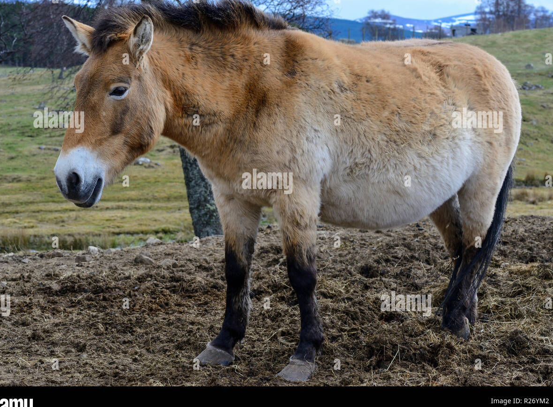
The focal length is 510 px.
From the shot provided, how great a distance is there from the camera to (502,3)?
80.6 meters

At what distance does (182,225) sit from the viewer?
14.8 metres

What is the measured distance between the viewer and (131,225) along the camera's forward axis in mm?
15385

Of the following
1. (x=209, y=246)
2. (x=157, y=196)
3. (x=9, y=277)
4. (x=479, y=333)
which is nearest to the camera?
(x=479, y=333)

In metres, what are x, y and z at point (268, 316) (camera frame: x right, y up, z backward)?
(-0.08, -1.25, -5.70)

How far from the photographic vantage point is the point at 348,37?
34499mm

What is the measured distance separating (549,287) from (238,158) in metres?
4.30

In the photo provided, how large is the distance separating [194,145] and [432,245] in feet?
15.9

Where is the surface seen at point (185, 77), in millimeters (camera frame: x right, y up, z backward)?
(-734, 1011, -4128)

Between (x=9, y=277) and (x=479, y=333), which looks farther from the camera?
(x=9, y=277)

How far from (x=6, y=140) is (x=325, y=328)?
1082 inches

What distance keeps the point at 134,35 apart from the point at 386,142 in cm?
229

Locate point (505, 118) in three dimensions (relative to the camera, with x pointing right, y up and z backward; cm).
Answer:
(243, 90, -551)

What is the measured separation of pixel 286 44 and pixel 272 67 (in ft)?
1.08

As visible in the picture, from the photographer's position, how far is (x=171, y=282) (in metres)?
6.77

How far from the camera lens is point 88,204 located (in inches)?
151

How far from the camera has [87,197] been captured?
3.71 metres

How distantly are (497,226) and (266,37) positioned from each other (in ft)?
10.6

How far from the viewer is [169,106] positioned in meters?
4.10

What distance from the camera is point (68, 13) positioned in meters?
10.1
